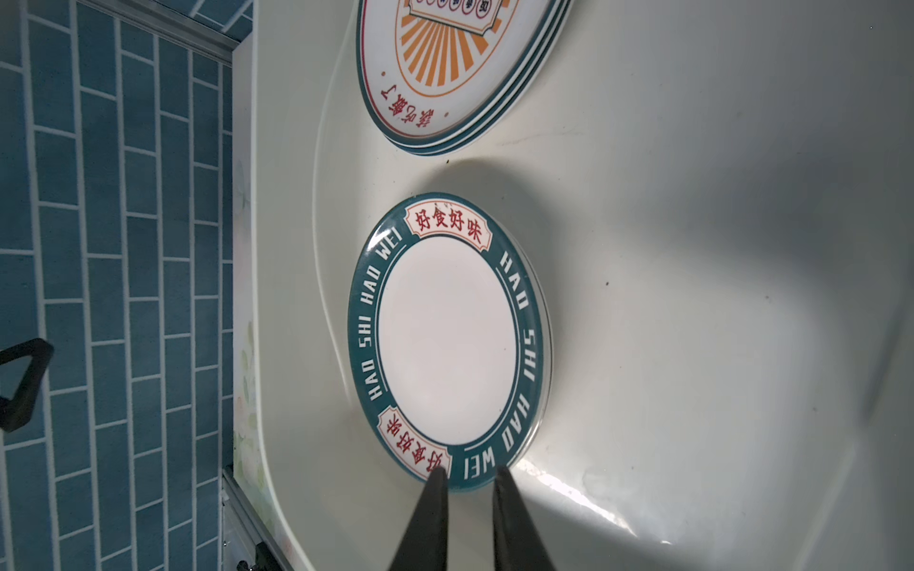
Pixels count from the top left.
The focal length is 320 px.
Lateral offset, tool tip to the teal-rimmed lettered white plate at <449, 322>?
left: 0.3 inches
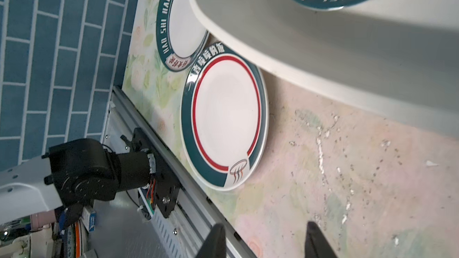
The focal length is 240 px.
Lateral offset, tool tip to the glossy round ringed plate at <224, 100>?
left: 1.9 inches
